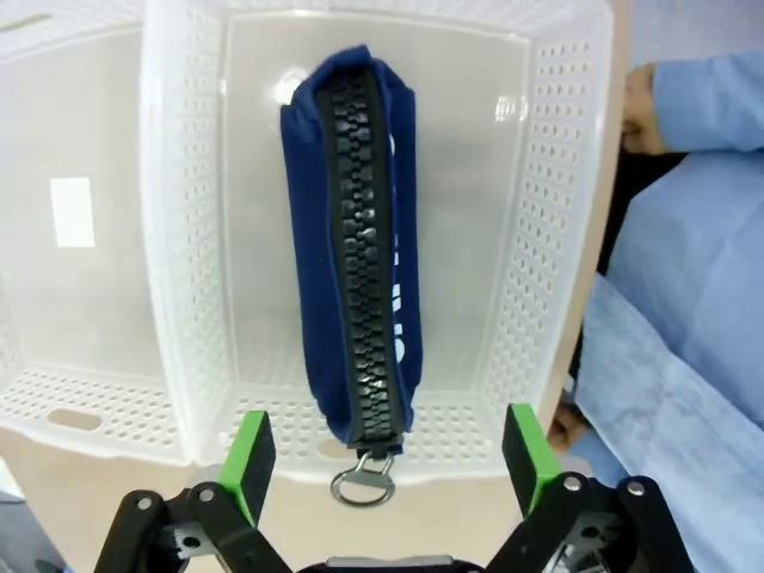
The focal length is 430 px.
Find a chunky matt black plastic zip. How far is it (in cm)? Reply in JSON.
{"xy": [351, 110], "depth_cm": 16.4}
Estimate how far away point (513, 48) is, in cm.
23.0
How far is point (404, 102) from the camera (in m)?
0.225
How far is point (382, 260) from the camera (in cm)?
17.8
